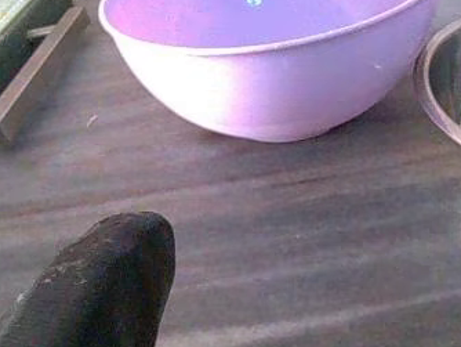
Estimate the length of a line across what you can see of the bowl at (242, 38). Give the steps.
Real size ≈ 11.4 cm
Endpoints: (123, 58), (436, 6)
Apparent size = sqrt((436 - 123)^2 + (58 - 6)^2) = 317 px
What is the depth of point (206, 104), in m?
0.199
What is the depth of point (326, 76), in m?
0.188
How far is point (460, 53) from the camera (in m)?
0.237
